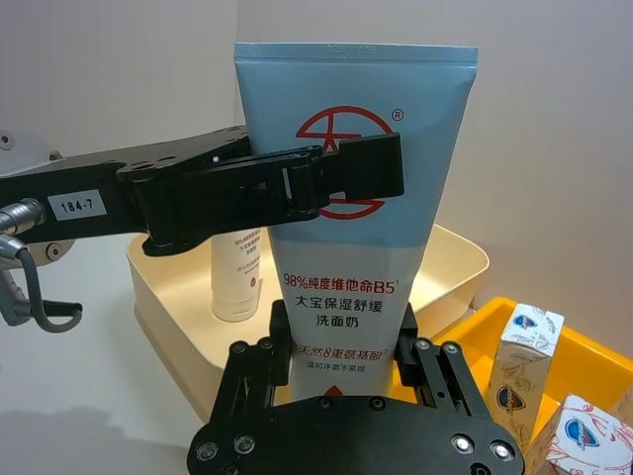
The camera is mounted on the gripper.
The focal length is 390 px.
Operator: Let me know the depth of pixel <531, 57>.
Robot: 378mm
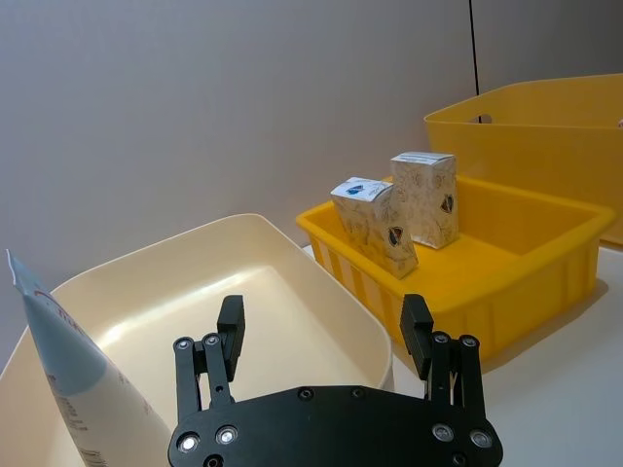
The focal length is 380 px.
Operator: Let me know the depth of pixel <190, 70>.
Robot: 414mm
